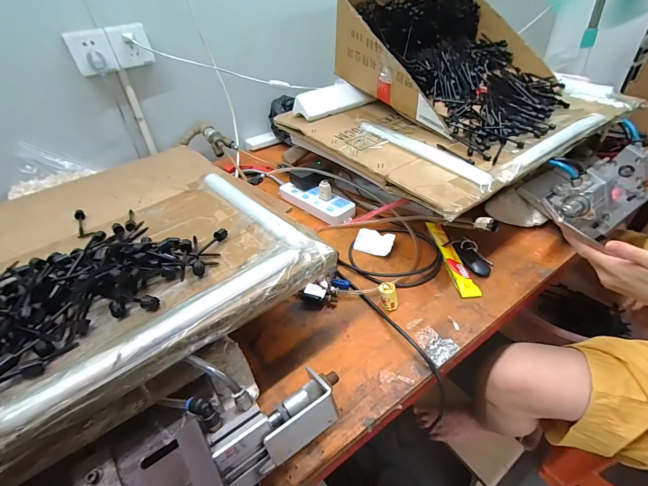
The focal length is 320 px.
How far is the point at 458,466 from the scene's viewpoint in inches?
34.78

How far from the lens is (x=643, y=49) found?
1.452m

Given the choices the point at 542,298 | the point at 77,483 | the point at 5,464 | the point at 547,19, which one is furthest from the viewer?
the point at 547,19

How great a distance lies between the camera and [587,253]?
0.444 metres

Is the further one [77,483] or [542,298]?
[542,298]

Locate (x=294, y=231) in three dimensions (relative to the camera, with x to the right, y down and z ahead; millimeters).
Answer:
(-41, -16, 434)

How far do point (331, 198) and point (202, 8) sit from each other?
605 millimetres

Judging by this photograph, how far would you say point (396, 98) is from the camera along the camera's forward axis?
720mm

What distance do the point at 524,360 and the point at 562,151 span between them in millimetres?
399

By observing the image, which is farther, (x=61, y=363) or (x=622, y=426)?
(x=622, y=426)

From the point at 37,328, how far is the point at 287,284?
267 mm

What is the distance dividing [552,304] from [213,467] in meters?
0.896

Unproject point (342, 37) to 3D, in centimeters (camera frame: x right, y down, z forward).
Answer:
(4.6, -49.8, 76.5)

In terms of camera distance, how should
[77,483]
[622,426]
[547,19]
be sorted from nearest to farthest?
[77,483] < [622,426] < [547,19]

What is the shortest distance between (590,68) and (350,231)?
216.0cm

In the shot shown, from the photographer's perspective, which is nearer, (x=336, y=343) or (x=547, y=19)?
(x=336, y=343)

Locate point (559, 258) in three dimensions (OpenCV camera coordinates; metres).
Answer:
(0.420, 0.028, 0.564)

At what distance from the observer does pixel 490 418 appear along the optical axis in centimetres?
57.8

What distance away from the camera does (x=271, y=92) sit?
1059mm

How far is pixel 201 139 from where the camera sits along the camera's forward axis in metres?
0.968

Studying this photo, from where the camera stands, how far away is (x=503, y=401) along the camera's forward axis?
1.683ft

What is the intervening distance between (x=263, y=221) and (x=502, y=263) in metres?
0.423

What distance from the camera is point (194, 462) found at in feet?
0.881
